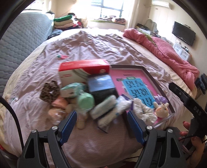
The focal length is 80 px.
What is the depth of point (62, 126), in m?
0.073
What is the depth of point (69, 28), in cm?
122.9
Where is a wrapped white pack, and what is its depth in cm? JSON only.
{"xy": [103, 109], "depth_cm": 19.2}
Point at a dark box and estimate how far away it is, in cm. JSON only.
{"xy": [102, 86], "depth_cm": 22.5}
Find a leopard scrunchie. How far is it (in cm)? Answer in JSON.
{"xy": [49, 91], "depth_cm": 19.2}
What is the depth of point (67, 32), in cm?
98.7
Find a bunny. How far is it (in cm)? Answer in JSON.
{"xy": [162, 109], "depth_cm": 21.7}
